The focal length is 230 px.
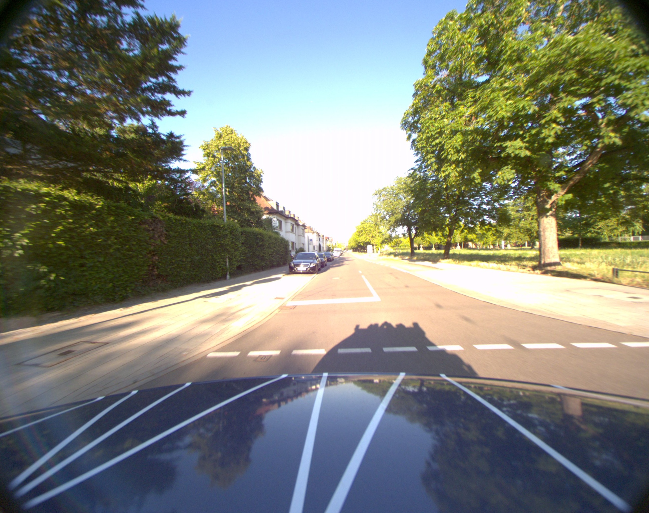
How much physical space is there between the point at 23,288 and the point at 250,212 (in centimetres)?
1655

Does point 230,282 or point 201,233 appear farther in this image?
point 230,282

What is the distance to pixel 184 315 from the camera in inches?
242

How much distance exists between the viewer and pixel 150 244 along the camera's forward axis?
7283 mm

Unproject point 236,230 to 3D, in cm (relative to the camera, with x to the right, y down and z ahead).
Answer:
(-506, -160, 1294)

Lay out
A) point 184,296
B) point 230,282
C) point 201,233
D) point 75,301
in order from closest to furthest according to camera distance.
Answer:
point 75,301, point 184,296, point 201,233, point 230,282

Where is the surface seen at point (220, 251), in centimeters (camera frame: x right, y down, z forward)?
(-529, -39, 1141)

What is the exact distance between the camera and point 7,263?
14.0 feet

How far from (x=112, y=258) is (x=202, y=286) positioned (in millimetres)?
4446

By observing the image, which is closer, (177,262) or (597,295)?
(597,295)

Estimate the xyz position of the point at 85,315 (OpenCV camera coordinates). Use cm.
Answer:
(-608, 144, 577)

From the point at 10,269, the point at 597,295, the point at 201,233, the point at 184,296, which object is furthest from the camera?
the point at 201,233

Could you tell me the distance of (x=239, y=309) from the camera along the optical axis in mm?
6787

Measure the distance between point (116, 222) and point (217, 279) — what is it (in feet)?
18.3

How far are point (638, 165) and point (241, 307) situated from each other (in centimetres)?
1498

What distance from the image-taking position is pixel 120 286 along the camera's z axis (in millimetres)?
6527

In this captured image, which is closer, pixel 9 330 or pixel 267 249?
pixel 9 330

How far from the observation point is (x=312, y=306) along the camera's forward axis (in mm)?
7237

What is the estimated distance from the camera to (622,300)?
5.59 metres

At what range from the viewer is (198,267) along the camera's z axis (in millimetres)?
9874

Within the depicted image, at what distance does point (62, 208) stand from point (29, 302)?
204 centimetres

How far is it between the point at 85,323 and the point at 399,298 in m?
8.32

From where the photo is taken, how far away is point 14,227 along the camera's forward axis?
14.3 feet
